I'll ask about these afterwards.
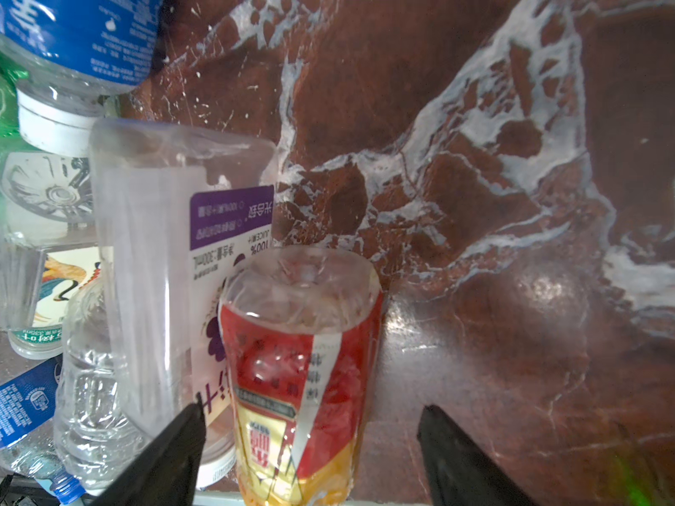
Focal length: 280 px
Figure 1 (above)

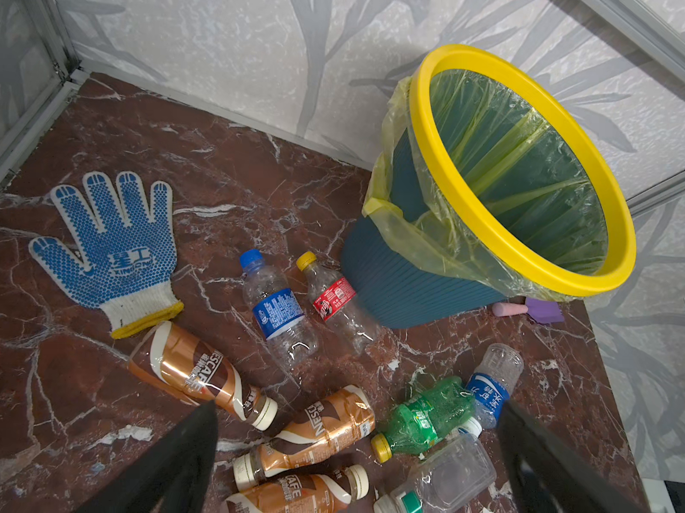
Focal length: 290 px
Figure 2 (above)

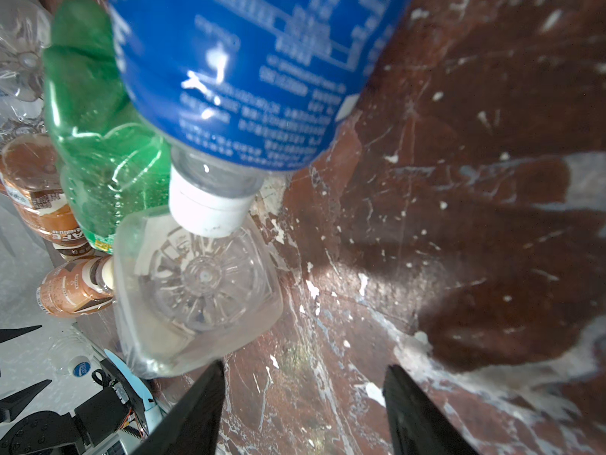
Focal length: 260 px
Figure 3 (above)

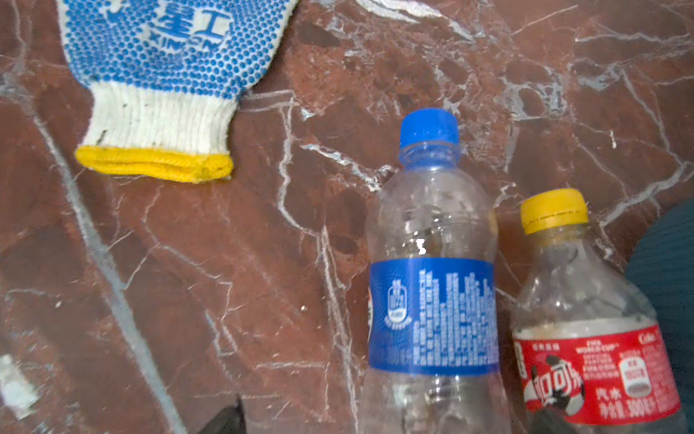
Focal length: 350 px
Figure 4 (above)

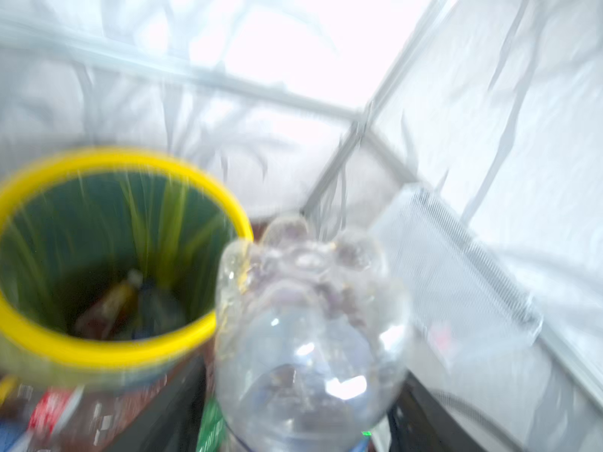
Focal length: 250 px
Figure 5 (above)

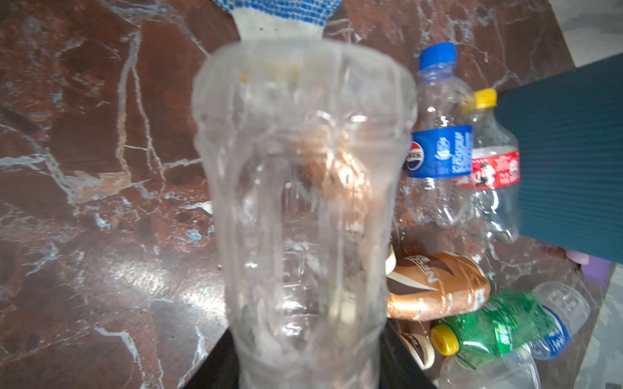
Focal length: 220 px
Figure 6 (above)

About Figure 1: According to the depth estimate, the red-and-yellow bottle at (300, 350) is 85 mm from the camera.
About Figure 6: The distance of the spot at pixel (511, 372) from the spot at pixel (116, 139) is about 481 mm.
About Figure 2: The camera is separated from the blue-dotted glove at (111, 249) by 385 mm.
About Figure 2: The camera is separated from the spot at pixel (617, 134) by 546 mm.
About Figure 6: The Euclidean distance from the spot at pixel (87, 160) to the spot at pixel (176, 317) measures 121 mm.
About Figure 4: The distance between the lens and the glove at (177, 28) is 218 mm.
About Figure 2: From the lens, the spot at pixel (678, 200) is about 616 mm away.
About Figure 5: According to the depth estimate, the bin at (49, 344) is 199 mm from the camera.
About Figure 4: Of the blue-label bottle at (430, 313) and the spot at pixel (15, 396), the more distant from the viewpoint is the spot at pixel (15, 396).
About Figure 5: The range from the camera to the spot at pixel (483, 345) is 562 mm.
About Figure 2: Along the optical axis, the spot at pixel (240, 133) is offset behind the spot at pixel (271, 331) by 168 mm.
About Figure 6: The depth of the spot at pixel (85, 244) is 144 mm.
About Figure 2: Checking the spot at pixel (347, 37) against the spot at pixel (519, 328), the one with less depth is the spot at pixel (347, 37).
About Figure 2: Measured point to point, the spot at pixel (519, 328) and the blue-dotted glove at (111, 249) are 718 mm apart.
